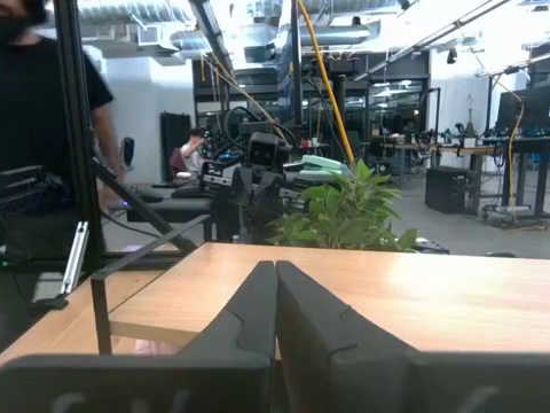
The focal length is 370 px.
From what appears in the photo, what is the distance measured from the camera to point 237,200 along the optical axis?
1.910 feet

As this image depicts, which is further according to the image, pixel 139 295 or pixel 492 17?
pixel 492 17

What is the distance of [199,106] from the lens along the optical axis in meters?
5.32

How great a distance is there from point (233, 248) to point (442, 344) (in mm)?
260

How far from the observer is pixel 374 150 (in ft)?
18.85

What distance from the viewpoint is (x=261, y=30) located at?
5052 mm

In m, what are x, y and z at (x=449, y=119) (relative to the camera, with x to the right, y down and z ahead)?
(2.397, -1.194, 5.331)

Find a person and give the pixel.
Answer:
(16, 149)

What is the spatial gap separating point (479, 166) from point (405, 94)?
1.47 metres

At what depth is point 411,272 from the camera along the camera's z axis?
0.35 metres

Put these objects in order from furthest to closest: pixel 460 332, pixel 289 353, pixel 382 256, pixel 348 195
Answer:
pixel 348 195 > pixel 382 256 > pixel 460 332 > pixel 289 353

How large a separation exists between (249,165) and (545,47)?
18.950 feet

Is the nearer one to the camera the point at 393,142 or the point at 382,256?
the point at 382,256

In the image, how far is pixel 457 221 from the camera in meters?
4.51

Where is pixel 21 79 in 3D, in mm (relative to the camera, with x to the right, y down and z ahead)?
(-601, -300, 825)

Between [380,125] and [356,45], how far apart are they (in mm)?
1208

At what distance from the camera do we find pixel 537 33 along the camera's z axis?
490.3 centimetres

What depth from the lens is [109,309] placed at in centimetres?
26.8
